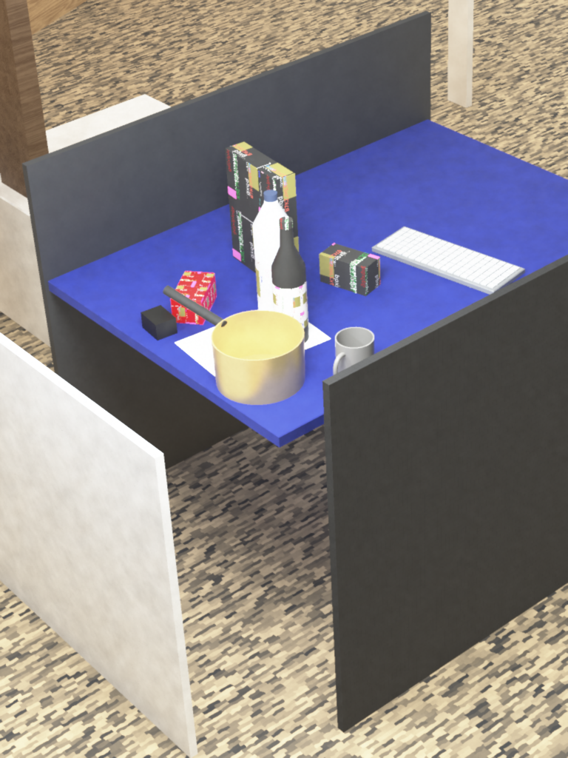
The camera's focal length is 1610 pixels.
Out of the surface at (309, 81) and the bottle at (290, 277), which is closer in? bottle at (290, 277)
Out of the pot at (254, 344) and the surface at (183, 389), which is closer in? pot at (254, 344)
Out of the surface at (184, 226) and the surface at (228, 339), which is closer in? surface at (228, 339)
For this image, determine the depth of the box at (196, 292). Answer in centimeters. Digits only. 369
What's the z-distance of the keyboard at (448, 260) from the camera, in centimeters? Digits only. 384
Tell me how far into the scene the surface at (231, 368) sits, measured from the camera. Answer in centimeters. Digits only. 338
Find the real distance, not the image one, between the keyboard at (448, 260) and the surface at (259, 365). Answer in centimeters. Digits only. 71
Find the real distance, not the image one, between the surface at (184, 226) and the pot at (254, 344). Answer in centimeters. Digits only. 64
